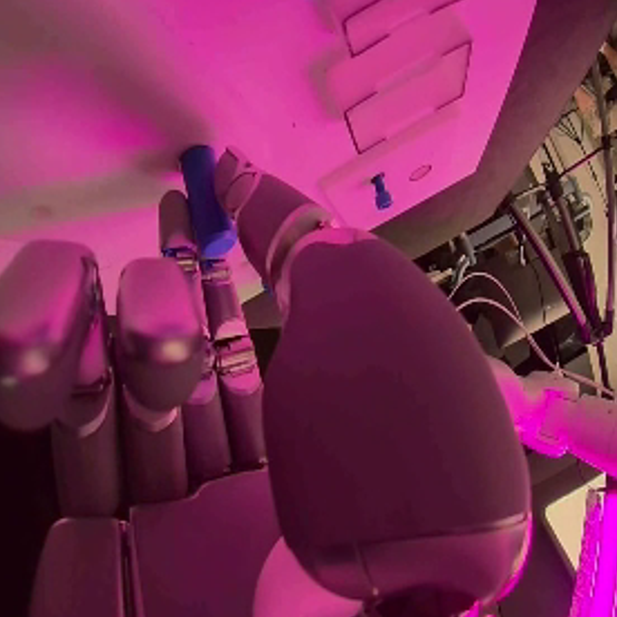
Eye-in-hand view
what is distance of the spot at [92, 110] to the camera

8.5 centimetres

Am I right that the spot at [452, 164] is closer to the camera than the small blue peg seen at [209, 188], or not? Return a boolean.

false

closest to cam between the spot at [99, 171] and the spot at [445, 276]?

the spot at [99, 171]

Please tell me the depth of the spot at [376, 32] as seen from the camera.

9.7 centimetres

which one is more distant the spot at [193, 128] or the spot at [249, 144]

the spot at [249, 144]

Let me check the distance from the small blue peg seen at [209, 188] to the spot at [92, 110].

5.4 centimetres

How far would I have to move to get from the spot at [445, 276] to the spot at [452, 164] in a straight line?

134.8 centimetres

